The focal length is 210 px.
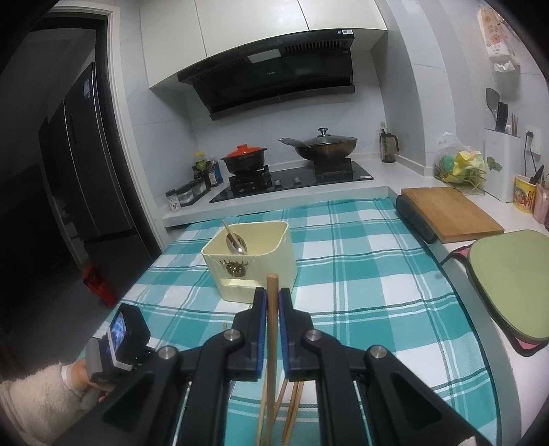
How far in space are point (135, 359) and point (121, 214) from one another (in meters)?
1.013

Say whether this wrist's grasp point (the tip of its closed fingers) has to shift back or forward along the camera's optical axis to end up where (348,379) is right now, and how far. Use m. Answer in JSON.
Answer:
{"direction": "back", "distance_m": 0.079}

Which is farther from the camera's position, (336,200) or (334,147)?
(334,147)

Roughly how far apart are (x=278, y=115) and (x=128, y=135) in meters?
0.855

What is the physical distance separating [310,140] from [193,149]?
776 mm

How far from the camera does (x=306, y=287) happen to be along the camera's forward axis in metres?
0.424

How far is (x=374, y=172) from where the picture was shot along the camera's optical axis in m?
0.869

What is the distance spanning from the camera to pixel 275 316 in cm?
11.0

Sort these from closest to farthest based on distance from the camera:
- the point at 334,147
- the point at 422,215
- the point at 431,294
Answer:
the point at 431,294 → the point at 422,215 → the point at 334,147

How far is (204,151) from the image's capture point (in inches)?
52.00

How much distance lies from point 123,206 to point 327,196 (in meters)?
0.985

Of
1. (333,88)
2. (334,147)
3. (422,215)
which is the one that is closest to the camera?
(422,215)

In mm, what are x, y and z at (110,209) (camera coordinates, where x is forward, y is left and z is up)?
(926, 902, 155)

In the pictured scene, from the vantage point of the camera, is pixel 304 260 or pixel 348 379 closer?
pixel 348 379

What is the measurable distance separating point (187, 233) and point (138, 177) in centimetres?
36.3

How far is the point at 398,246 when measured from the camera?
45.9 centimetres

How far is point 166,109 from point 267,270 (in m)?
1.178

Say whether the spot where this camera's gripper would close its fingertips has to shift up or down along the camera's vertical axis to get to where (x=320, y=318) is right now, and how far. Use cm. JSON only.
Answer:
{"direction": "down", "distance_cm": 10.7}

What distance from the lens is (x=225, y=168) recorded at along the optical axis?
4.470 ft

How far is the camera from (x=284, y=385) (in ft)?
0.806

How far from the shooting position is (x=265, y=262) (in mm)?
351

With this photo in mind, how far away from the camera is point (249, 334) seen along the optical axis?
0.075m

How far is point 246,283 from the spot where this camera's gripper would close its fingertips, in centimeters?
27.0

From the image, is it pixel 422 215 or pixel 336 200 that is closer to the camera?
pixel 422 215

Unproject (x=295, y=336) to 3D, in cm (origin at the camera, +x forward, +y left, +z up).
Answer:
(7.5, -0.9, -3.9)

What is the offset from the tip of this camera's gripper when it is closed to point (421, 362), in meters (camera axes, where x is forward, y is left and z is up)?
(0.079, -0.218, -0.146)

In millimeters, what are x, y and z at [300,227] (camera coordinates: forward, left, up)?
(666, -93, 32)
